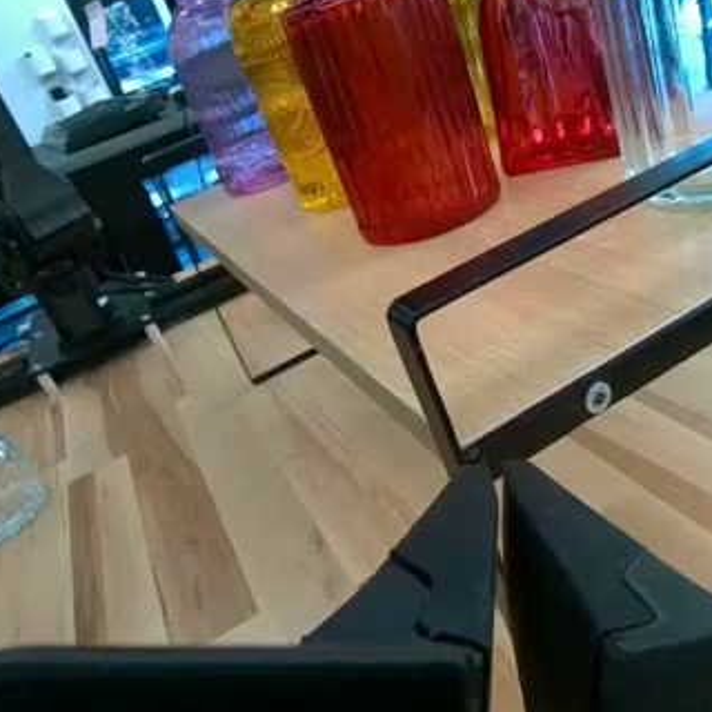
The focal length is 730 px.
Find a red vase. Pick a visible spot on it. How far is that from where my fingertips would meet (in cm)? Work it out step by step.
Where the fingertips would meet: pixel (496, 495), depth ≈ 10.9 cm
Red vase: pixel (370, 25), depth ≈ 24.5 cm
Forward = object depth - fingertip depth = 24.5 - 10.9 = 13.6 cm
Right of the fingertips ≈ -3.0 cm
Down from the fingertips ≈ -13.6 cm
Total distance = √(forward² + right² + down²) = √(13.6² + (-3.0)² + (-13.6)²) = 19.5 cm
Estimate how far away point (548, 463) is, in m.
0.373
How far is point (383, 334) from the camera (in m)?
0.213
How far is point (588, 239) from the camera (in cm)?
22.2
